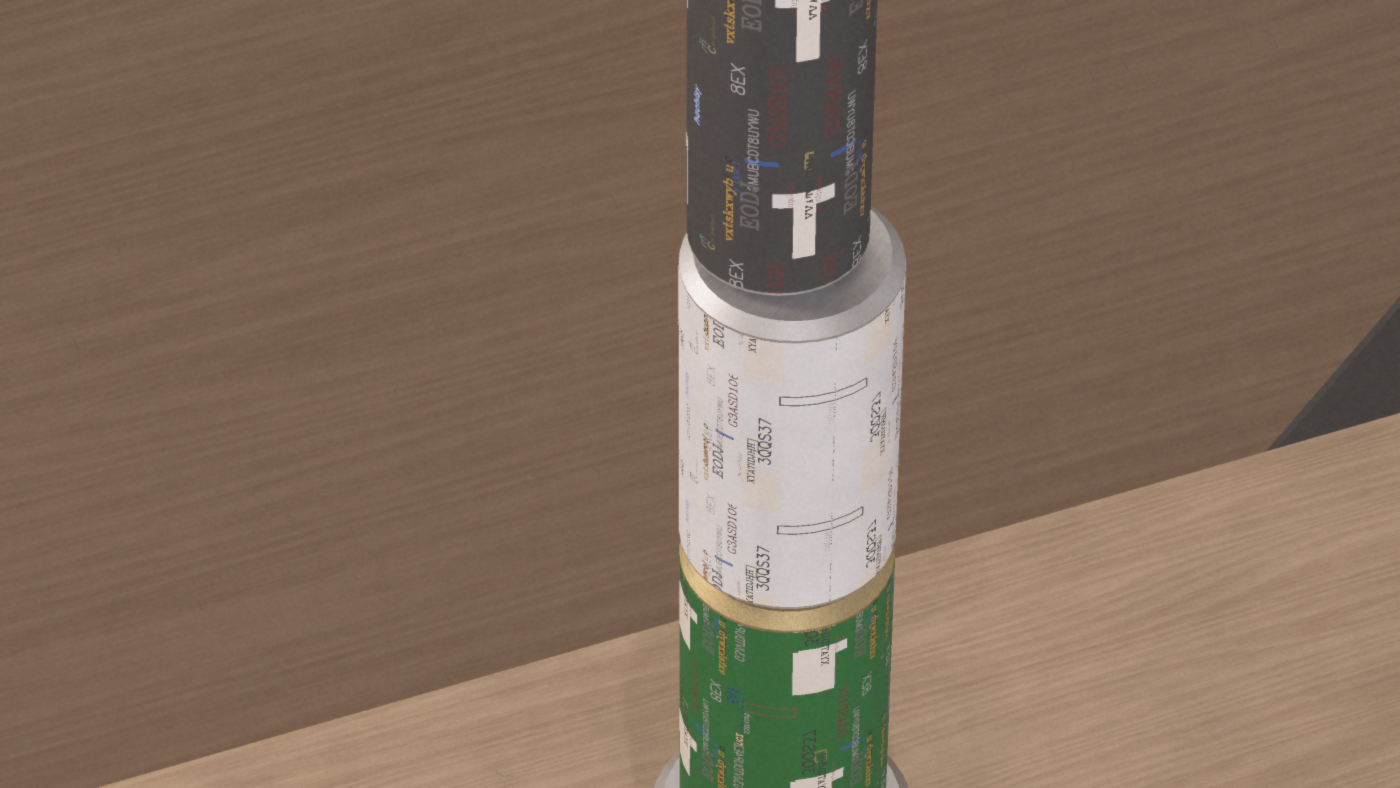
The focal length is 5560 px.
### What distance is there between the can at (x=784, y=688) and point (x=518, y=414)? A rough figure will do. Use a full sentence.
Measured point to point, the can at (x=784, y=688) and point (x=518, y=414) are 5 feet apart.

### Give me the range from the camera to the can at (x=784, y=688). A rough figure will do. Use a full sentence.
The camera sees the can at (x=784, y=688) at a depth of 6 feet.

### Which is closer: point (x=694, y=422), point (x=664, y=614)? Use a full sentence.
Looking at point (x=694, y=422) and point (x=664, y=614), what sits nearer the lens is point (x=694, y=422).

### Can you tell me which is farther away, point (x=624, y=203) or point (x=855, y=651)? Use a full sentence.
In this photo, of point (x=624, y=203) and point (x=855, y=651), the more distant one is point (x=624, y=203).

